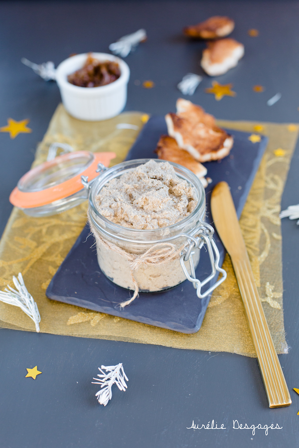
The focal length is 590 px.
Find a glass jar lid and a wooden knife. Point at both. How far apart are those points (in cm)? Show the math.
Glass jar lid: at (57, 182), depth: about 48.7 cm
Wooden knife: at (248, 295), depth: about 46.3 cm
Offset in the image plane: about 17.8 cm
Depth offset = 48.7 - 46.3 = 2.4 cm
Total distance = sqrt(offset in the image plane^2 + depth offset^2) = sqrt(17.8^2 + 2.4^2) = 18.0 cm
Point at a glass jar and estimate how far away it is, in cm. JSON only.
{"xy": [155, 244], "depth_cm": 41.9}
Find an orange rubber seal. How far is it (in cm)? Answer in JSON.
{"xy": [61, 187], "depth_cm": 48.3}
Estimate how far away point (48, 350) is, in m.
0.444
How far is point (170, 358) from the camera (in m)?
0.438
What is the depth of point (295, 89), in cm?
70.1
